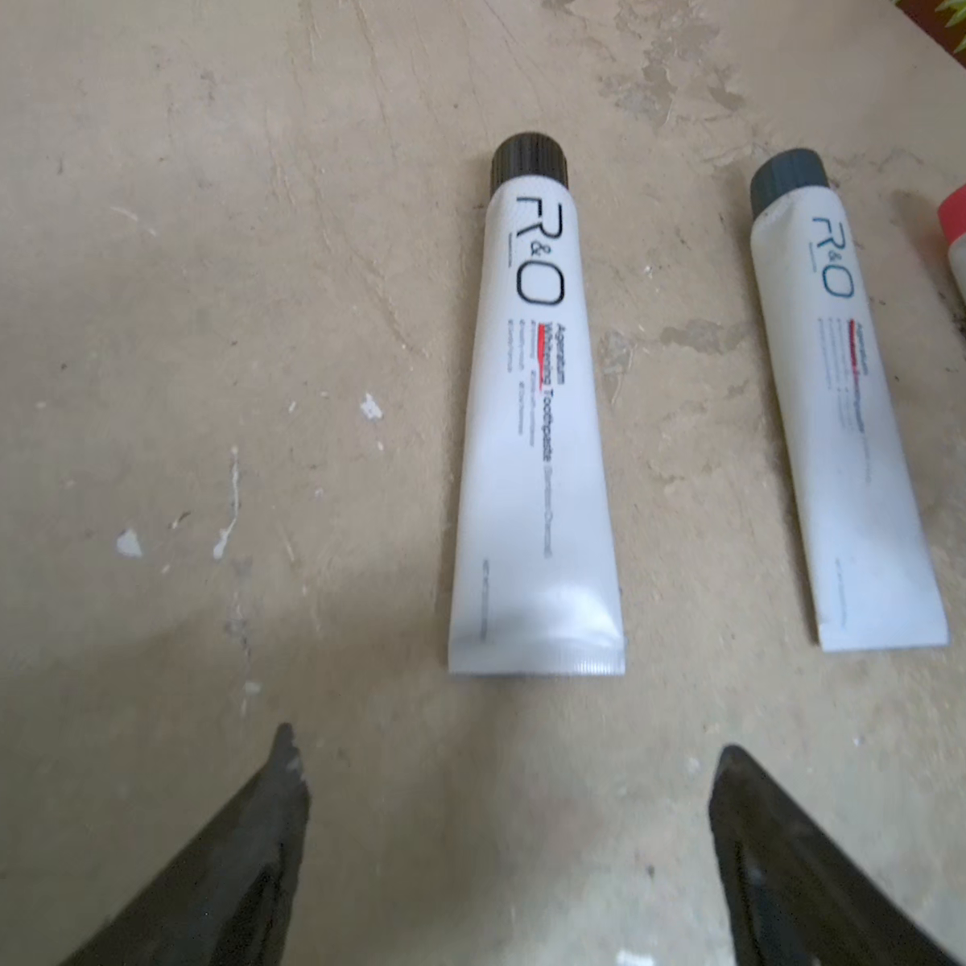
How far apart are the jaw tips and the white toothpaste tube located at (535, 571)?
That's about 0.06 meters.
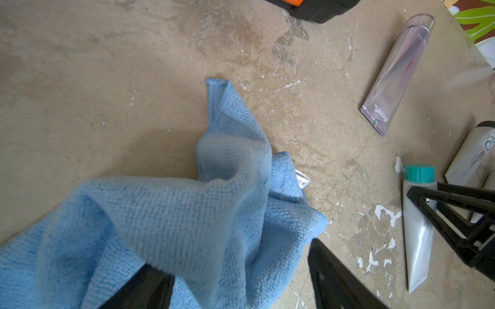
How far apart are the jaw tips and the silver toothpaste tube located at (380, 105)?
That's about 0.23 meters.
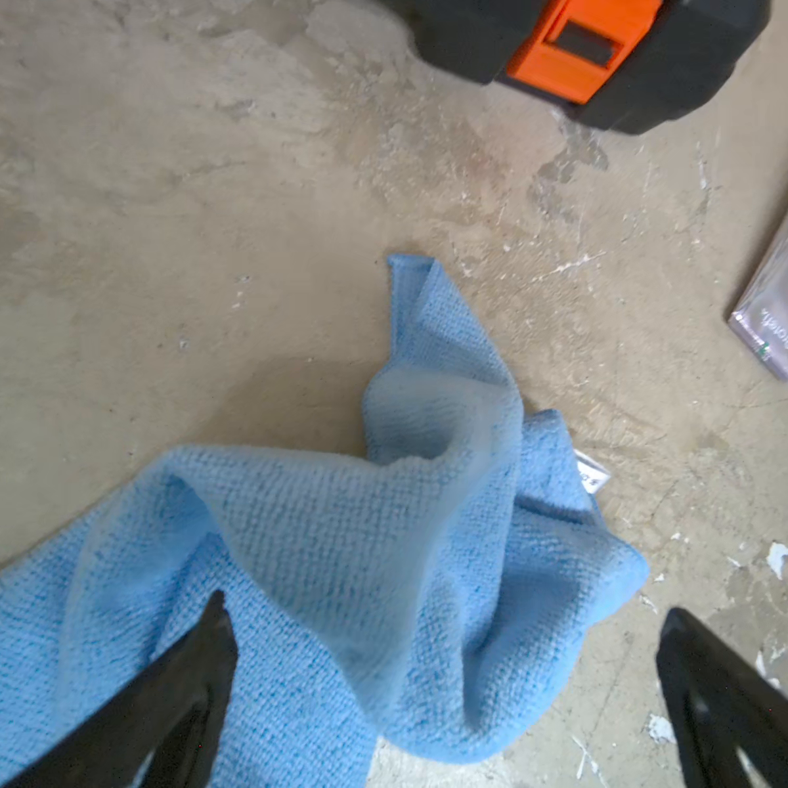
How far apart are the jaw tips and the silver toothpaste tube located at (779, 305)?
That's about 0.25 meters.
